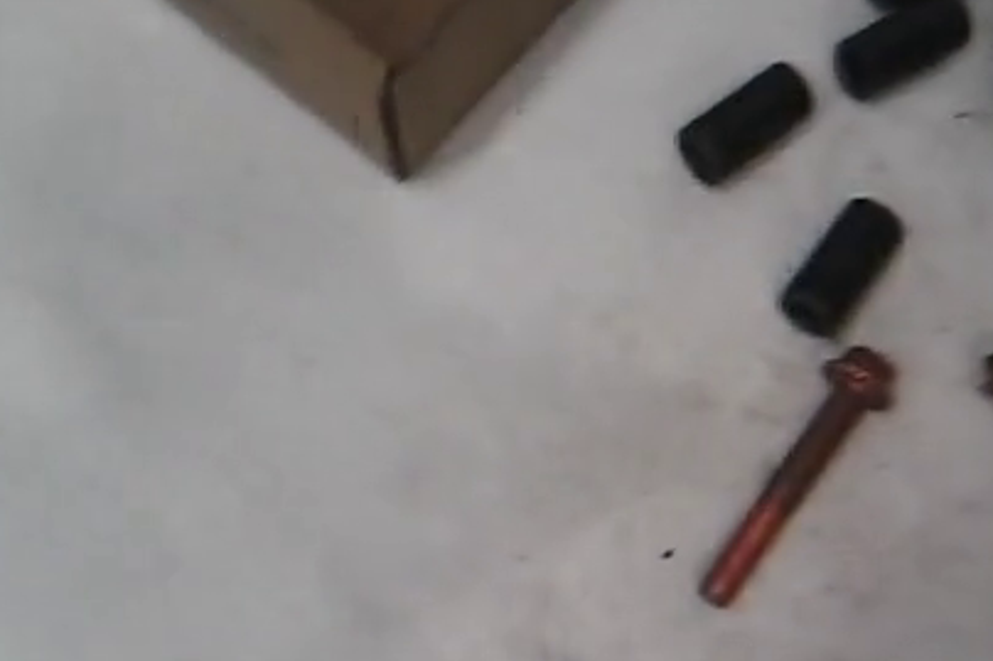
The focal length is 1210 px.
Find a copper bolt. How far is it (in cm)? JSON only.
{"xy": [861, 377], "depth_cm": 29.2}
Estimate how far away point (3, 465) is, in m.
0.291
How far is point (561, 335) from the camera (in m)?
0.307
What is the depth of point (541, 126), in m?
0.318
